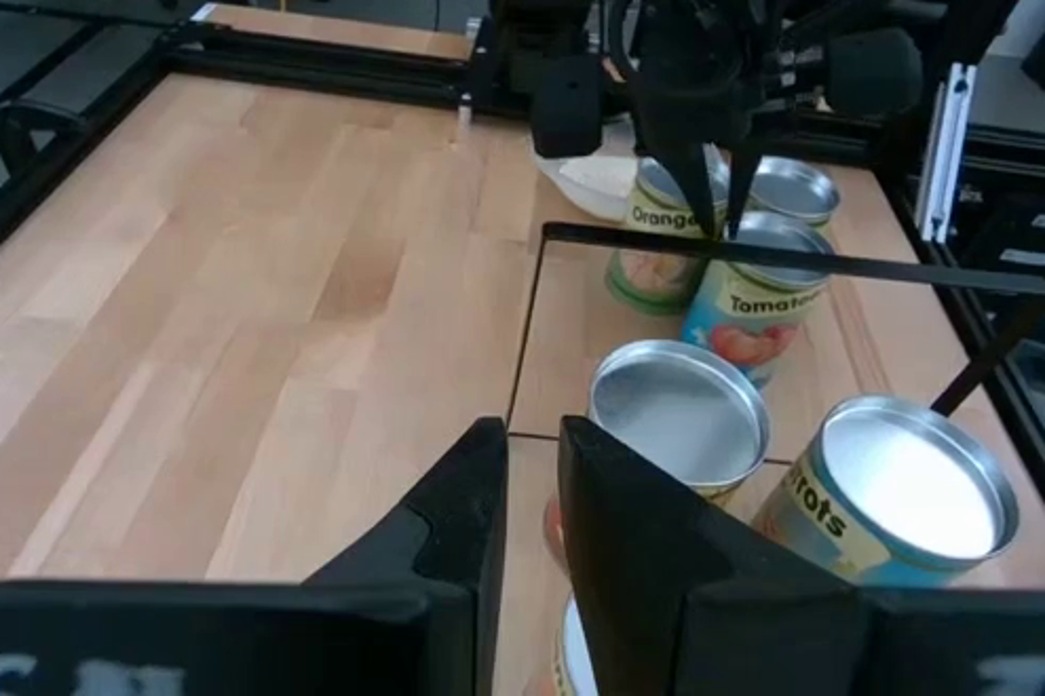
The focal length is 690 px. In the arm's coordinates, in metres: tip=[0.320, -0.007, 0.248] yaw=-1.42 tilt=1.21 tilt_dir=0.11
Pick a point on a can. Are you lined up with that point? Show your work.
Can: at (891, 503)
Spot straight below the gripper: below the picture
Offset right in the picture ≈ 0.149 m
Offset up in the picture ≈ 0.067 m
Picture right, in the arm's axes = (cos(yaw), sin(yaw)) = (cos(-1.42), sin(-1.42)) = (0.150, -0.989)
Picture up, in the arm's axes = (-sin(yaw), cos(yaw)) = (0.989, 0.150)
Move = offset right × picture right + offset up × picture up = 0.149 × (0.150, -0.989) + 0.067 × (0.989, 0.150) = (0.089, -0.137) m
Target = tip + move = (0.320, -0.007) + (0.089, -0.137) = (0.409, -0.144) m
Length of the move = √(0.089² + (-0.137)²) = 0.163 m
Lined up (within 0.02 m)? 0.163 ≥ 0.02, so no
